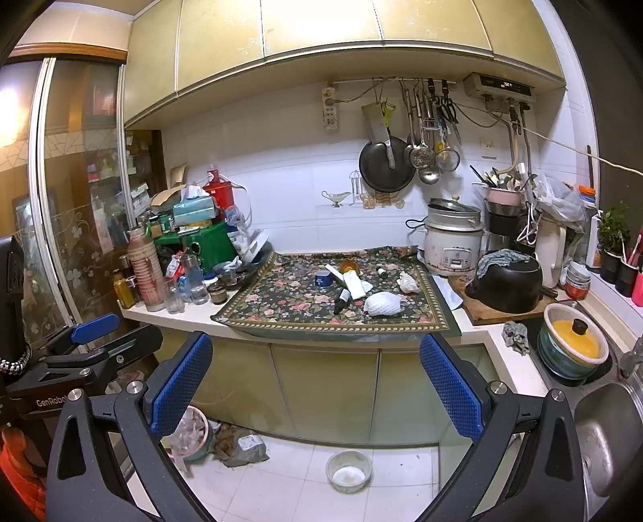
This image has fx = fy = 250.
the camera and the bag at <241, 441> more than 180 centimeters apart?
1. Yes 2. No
2
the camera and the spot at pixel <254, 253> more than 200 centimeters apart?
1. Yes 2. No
2
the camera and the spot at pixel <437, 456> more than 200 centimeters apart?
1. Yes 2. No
2
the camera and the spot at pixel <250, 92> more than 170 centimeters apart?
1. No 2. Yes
1
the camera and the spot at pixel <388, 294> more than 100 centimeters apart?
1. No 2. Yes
1
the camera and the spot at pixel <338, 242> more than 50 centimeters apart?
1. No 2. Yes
2
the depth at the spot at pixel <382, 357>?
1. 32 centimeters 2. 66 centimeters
2
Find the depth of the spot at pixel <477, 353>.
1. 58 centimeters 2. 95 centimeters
1
